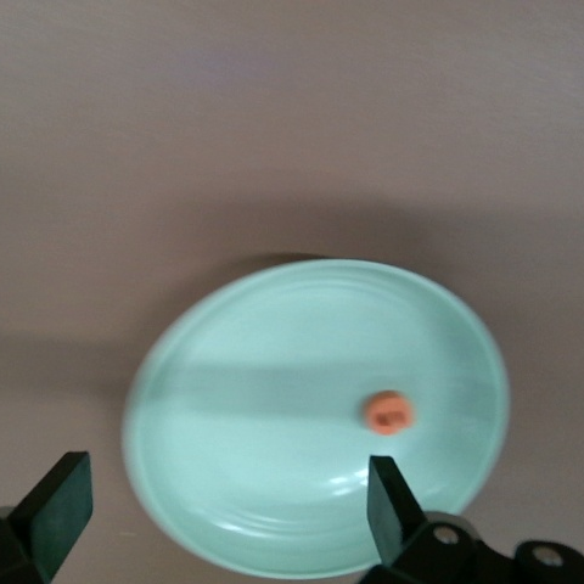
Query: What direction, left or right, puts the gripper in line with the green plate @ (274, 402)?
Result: Right.
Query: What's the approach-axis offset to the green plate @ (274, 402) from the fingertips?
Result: 3.8 inches.
